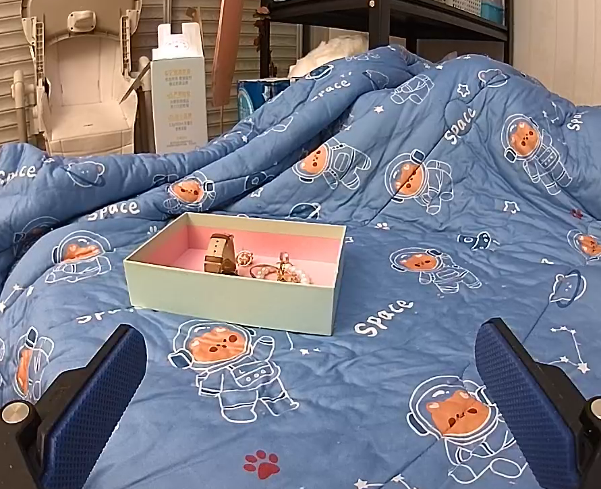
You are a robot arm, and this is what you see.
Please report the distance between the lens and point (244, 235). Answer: 19.6 inches
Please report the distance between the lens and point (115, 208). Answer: 21.1 inches
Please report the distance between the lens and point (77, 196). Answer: 19.8 inches
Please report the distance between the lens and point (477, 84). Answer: 22.8 inches
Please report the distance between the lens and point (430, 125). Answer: 23.0 inches
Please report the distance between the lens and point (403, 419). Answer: 10.4 inches
